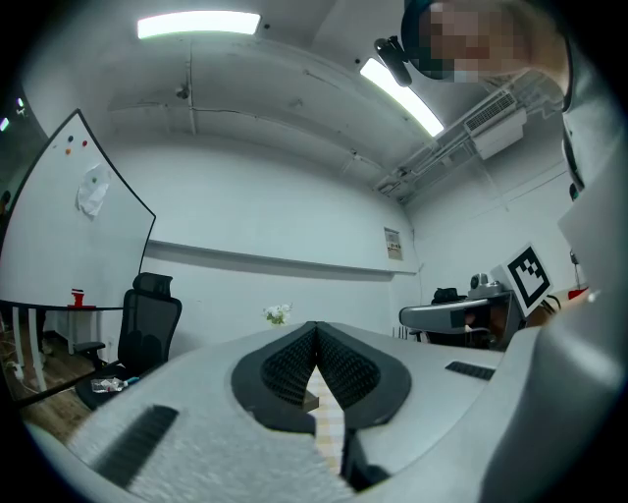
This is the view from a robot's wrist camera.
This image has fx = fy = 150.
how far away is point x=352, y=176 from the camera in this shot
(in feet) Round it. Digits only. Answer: 8
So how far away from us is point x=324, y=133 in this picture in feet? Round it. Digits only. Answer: 6
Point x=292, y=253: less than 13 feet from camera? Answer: yes
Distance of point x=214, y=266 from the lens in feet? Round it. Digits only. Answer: 4
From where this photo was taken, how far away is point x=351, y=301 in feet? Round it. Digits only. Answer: 6
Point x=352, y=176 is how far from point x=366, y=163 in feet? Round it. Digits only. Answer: 1
